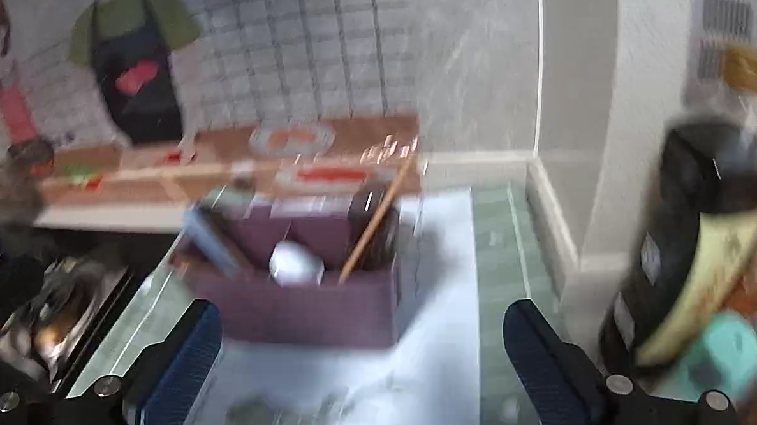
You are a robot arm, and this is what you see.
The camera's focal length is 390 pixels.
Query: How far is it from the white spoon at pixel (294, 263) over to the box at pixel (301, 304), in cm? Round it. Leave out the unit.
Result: 3
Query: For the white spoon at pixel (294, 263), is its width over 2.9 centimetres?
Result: Yes
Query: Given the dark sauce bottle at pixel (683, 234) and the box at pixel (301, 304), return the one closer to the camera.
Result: dark sauce bottle
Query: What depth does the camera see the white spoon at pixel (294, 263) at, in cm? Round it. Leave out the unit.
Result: 30
